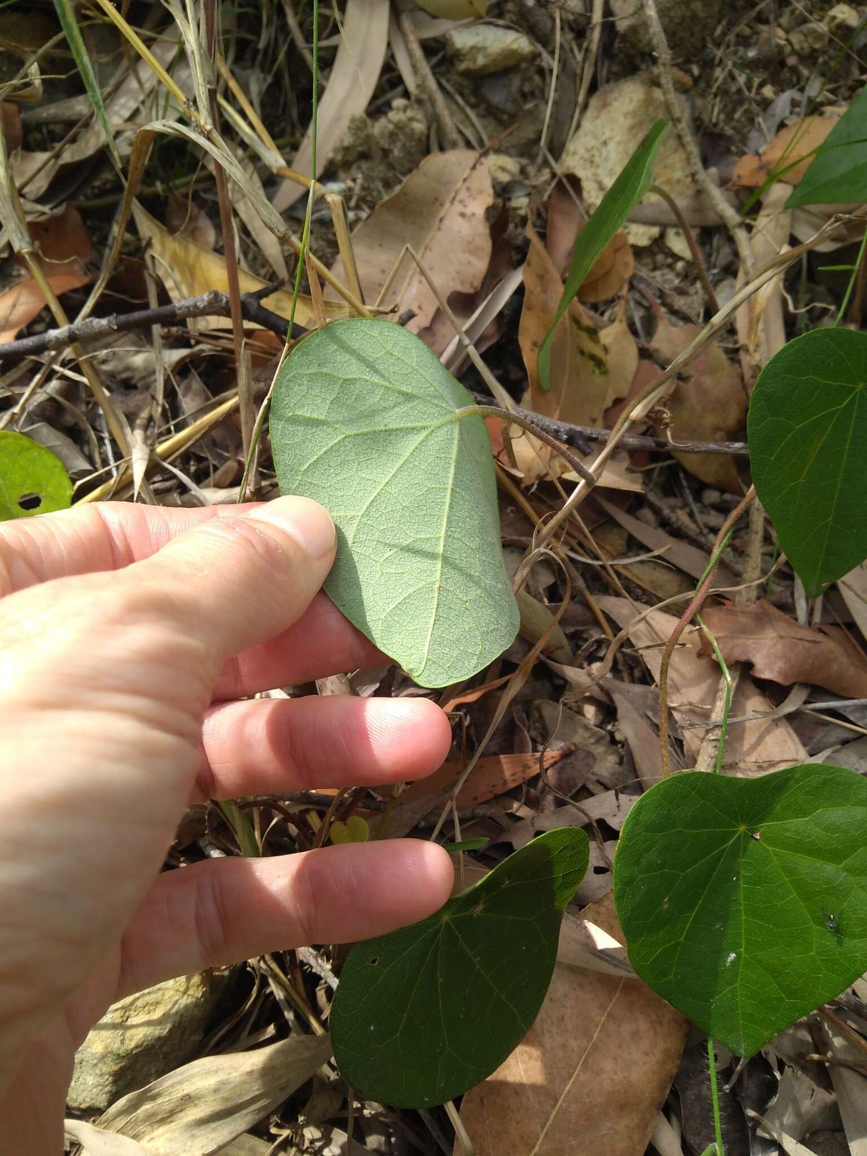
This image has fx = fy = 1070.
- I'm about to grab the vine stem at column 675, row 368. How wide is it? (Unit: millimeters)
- 3 mm
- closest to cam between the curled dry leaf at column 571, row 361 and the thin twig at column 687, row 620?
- The thin twig
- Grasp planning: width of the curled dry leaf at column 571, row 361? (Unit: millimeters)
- 39 mm
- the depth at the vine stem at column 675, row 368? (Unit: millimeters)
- 318 mm
